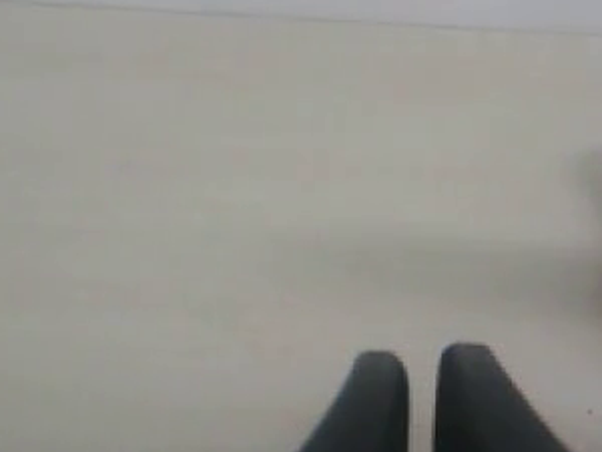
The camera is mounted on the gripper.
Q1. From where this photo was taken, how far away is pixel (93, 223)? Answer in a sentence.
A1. Relative to the camera, pixel (93, 223) sits at a depth of 468 mm.

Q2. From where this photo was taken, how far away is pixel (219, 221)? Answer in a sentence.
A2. Relative to the camera, pixel (219, 221) sits at a depth of 472 mm.

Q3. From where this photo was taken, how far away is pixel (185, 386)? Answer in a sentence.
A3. Relative to the camera, pixel (185, 386) sits at a depth of 380 mm.

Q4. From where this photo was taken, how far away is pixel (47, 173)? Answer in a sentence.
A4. Relative to the camera, pixel (47, 173) sits at a depth of 503 mm.

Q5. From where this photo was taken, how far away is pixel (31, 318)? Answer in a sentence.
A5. Relative to the camera, pixel (31, 318) sits at a depth of 412 mm.

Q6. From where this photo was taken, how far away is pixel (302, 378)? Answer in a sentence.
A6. Relative to the camera, pixel (302, 378) sits at a depth of 383 mm.

